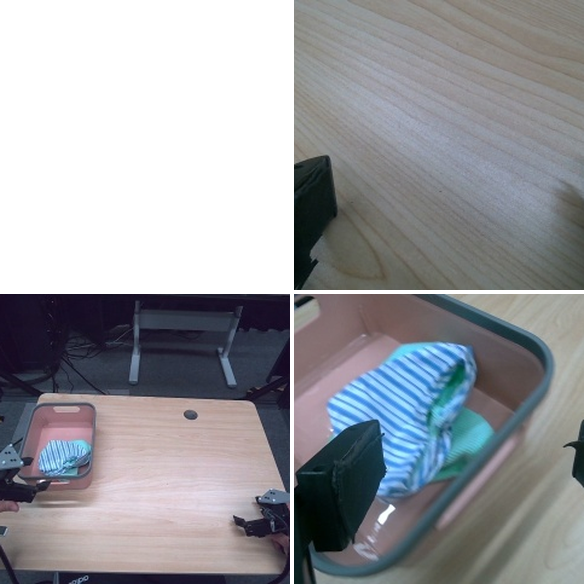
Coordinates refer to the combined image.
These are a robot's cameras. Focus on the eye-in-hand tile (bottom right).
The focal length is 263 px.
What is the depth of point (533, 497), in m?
0.221
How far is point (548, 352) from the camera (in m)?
0.179
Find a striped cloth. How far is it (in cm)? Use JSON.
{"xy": [404, 403], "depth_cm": 22.0}
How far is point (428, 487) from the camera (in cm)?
23.4
